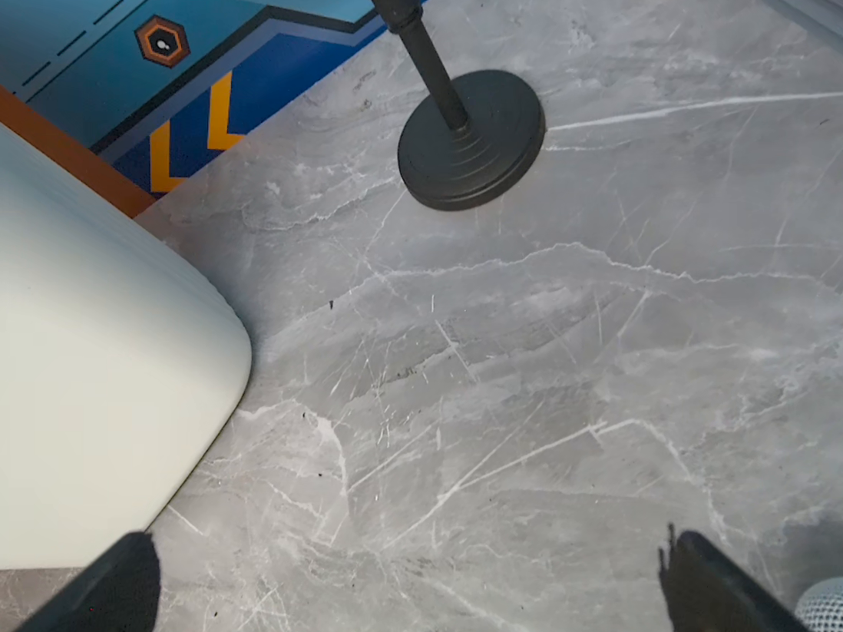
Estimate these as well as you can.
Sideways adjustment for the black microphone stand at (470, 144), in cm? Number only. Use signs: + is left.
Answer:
-4.7
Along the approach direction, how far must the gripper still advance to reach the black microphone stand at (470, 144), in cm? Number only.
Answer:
30.3
